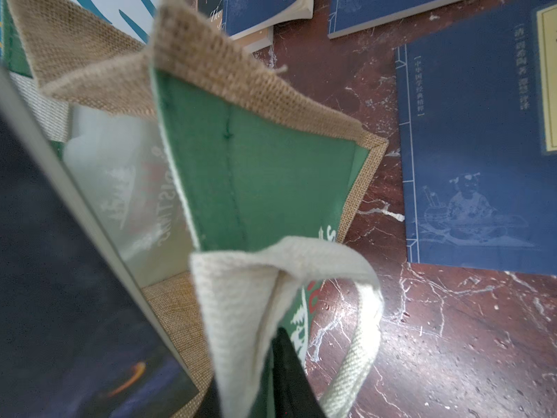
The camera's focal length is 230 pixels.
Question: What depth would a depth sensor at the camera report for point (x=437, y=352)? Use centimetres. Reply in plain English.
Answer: Point (x=437, y=352) lies at roughly 22.5 centimeters from the camera.

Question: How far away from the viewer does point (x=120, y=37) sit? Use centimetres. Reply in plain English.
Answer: From the lens, point (x=120, y=37) is about 14.4 centimeters away.

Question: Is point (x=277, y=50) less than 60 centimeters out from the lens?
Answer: Yes.

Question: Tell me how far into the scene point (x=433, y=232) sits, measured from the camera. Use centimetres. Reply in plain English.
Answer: In camera coordinates, point (x=433, y=232) has a depth of 21.6 centimeters.

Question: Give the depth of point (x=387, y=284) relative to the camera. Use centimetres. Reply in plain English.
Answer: Point (x=387, y=284) lies at roughly 24.5 centimeters from the camera.

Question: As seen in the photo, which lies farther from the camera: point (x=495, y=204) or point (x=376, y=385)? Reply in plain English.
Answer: Of the two, point (x=495, y=204) and point (x=376, y=385), the farther is point (x=376, y=385).

